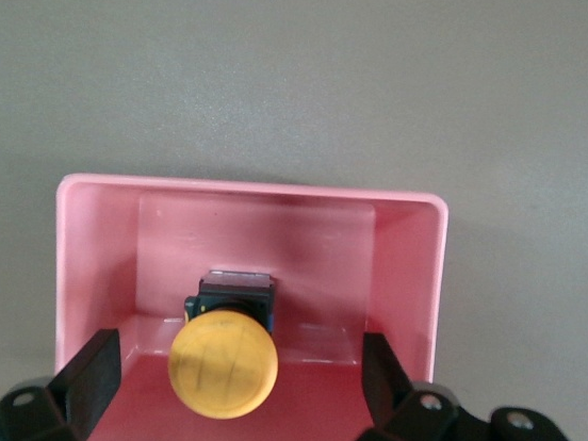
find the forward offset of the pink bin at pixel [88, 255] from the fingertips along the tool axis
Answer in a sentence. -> The fingertips would come level with the pink bin at pixel [88, 255] after a forward move of 10 mm.
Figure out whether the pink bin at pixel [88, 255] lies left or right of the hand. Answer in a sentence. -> From the hand's current position, the pink bin at pixel [88, 255] is to the left.
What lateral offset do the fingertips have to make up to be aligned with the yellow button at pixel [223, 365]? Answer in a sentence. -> For the fingers to line up with the yellow button at pixel [223, 365], the hand should shift 6 mm to the left.
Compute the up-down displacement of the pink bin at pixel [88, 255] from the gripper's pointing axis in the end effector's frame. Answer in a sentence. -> In the gripper frame, the vertical correction needed to align with the pink bin at pixel [88, 255] is 33 mm up.
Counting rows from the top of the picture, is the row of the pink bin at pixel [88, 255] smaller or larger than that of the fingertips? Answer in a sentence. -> The row number is smaller for the pink bin at pixel [88, 255].
